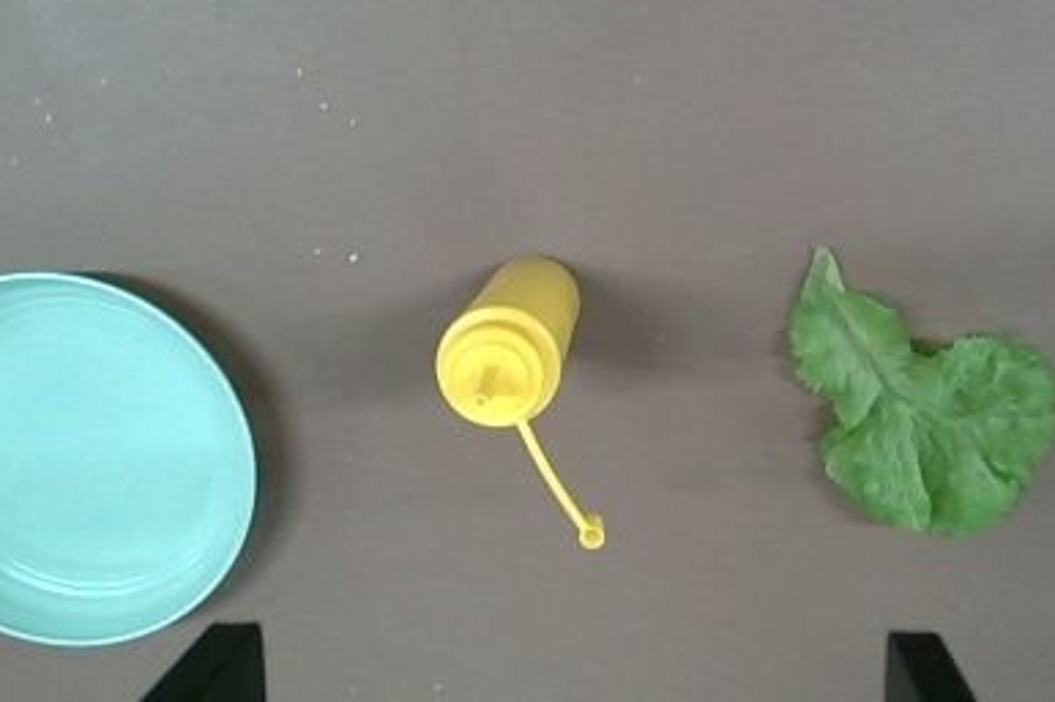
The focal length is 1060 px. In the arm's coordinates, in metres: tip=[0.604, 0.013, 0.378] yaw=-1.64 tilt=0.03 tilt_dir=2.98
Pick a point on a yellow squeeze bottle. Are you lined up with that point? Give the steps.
Yellow squeeze bottle: at (504, 348)
Spot straight below the gripper: (628, 275)
Offset right in the picture ≈ -0.043 m
Offset up in the picture ≈ -0.003 m
Picture right, in the arm's axes = (cos(yaw), sin(yaw)) = (cos(-1.64), sin(-1.64)) = (-0.069, -0.998)
Picture up, in the arm's axes = (-sin(yaw), cos(yaw)) = (0.998, -0.069)
Move = offset right · picture right + offset up · picture up = -0.043 · (-0.069, -0.998) + (-0.003) · (0.998, -0.069) = (0.000, 0.043) m
New position = tip + move = (0.604, 0.013) + (0.000, 0.043) = (0.604, 0.056) m
Distance to move = √(0.000² + 0.043²) = 0.043 m
Lined up (within 0.02 m)? 0.043 ≥ 0.02, so no
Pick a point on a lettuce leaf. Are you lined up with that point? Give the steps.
Lettuce leaf: at (936, 443)
Spot straight below the gripper: (628, 275)
Offset right in the picture ≈ 0.158 m
Offset up in the picture ≈ -0.090 m
Picture right, in the arm's axes = (cos(yaw), sin(yaw)) = (cos(-1.64), sin(-1.64)) = (-0.069, -0.998)
Picture up, in the arm's axes = (-sin(yaw), cos(yaw)) = (0.998, -0.069)
Move = offset right · picture right + offset up · picture up = 0.158 · (-0.069, -0.998) + (-0.090) · (0.998, -0.069) = (-0.101, -0.151) m
New position = tip + move = (0.604, 0.013) + (-0.101, -0.151) = (0.503, -0.138) m
Distance to move = √((-0.101)² + (-0.151)²) = 0.182 m
Lined up (within 0.02 m)? 0.182 ≥ 0.02, so no
